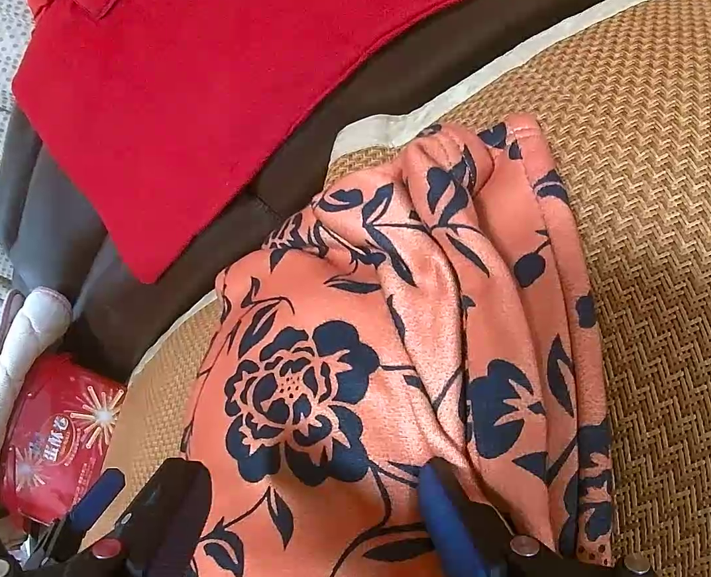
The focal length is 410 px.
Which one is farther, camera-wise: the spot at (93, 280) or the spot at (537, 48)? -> The spot at (93, 280).
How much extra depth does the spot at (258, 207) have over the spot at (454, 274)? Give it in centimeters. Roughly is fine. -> Around 34 centimeters.
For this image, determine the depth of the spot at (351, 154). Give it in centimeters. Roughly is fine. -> Around 33 centimeters.
